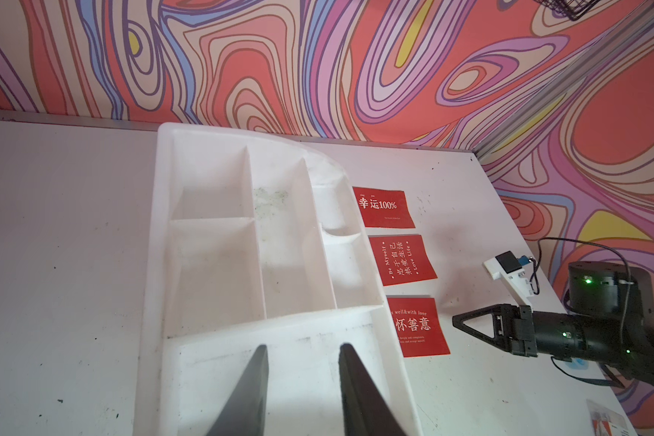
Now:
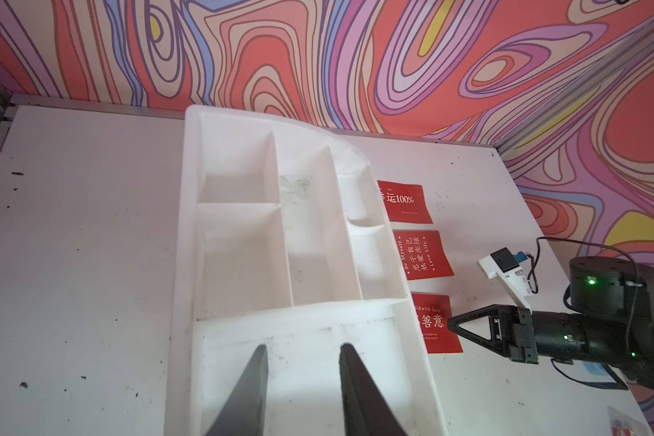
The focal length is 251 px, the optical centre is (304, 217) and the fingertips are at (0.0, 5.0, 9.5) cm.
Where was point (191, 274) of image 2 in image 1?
[160, 293]
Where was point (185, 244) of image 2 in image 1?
[156, 261]
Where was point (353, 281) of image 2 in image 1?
[327, 291]
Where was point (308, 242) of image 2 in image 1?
[286, 253]
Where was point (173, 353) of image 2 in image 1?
[141, 372]
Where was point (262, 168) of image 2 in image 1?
[239, 181]
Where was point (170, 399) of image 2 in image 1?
[137, 419]
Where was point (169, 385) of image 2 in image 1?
[137, 405]
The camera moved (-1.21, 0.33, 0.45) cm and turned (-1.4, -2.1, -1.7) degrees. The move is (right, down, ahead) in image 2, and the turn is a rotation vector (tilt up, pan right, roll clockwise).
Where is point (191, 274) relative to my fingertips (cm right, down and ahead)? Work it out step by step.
Same point in image 1: (160, 293)
Lens distortion: small
Without the rotation = (160, 293) rotated by (1.4, 2.1, 1.7) degrees = (171, 281)
Shift in x = 171 - 191 = -20 px
Pixels from centre = 171 - 304 = -133 px
Depth = (focal length · move right - pixels from centre · move ahead) / shift = (251 · (-1.21) - (-133) · 0.45) / (-20) = (-303.71 - (-59.85)) / (-20) = -243.86 / (-20) = 12.2 cm
Right of the camera ≈ -5.5 cm
Down from the camera ≈ 2.6 cm
From the fingertips = (right, down, depth) - fingertips = (-5.5, 2.6, 12.2) - (0.0, 5.0, 9.5) = (-5.5, -2.4, 2.7) cm
Between the fingers? no
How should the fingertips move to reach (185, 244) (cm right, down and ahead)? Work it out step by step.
Same point in image 1: (156, 261)
Lens distortion: small
Without the rotation = (156, 261) rotated by (1.4, 2.1, 1.7) degrees = (168, 250)
Shift in x = 168 - 185 = -17 px
Pixels from centre = 168 - 304 = -136 px
Depth = (focal length · move right - pixels from centre · move ahead) / shift = (251 · (-1.21) - (-136) · 0.45) / (-17) = (-303.71 - (-61.2)) / (-17) = -242.51 / (-17) = 14.3 cm
Right of the camera = (x - centre x) · depth / focal length = (185 - 304) · 14.3 / 251 = -6.8 cm
Down from the camera = (y - centre y) · depth / focal length = (244 - 217) · 14.3 / 251 = 1.5 cm
From the fingertips = (right, down, depth) - fingertips = (-6.8, 1.5, 14.3) - (0.0, 5.0, 9.5) = (-6.8, -3.5, 4.8) cm
Between the fingers? no
